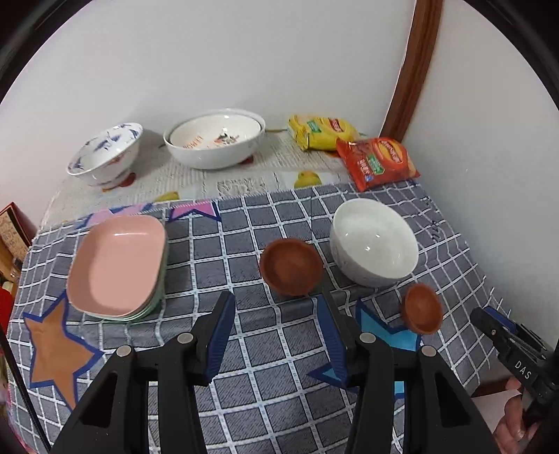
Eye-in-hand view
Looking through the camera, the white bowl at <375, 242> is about 27.9 cm away.
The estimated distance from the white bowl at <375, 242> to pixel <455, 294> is 18.2 cm.
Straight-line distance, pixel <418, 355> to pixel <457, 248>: 39.7 cm.
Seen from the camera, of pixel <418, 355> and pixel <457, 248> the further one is pixel <457, 248>.
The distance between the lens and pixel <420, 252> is 28.3 cm.
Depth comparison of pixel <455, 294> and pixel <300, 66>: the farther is pixel <300, 66>.
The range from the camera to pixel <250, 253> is 27.4 cm.
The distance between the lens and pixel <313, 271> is 24.4 cm.
